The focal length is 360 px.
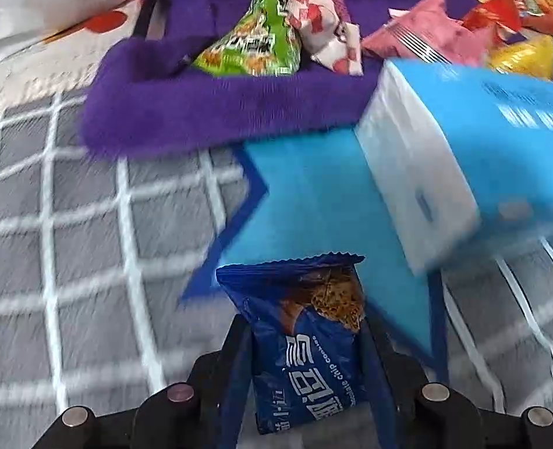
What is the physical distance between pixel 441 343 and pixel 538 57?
213 millimetres

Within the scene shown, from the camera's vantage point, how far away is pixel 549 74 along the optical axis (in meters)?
0.192

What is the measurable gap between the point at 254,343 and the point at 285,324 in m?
0.011

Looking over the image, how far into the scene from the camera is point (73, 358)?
0.384ft

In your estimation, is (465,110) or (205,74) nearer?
(465,110)

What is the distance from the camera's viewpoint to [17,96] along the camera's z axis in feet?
0.648

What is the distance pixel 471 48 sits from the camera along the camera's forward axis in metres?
0.175

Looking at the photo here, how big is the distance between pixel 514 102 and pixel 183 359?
180mm

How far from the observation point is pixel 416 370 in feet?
0.270

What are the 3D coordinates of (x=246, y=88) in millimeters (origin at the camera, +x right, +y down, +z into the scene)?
(-14, -61, 153)

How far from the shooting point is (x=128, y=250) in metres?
0.143

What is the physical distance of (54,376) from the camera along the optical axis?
0.112m

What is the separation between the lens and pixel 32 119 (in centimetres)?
17.2

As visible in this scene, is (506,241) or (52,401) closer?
(52,401)

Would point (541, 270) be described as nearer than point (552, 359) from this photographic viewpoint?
No

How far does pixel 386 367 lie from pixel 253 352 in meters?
0.040

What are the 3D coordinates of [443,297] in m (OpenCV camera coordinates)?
(0.073, 0.032, 0.144)
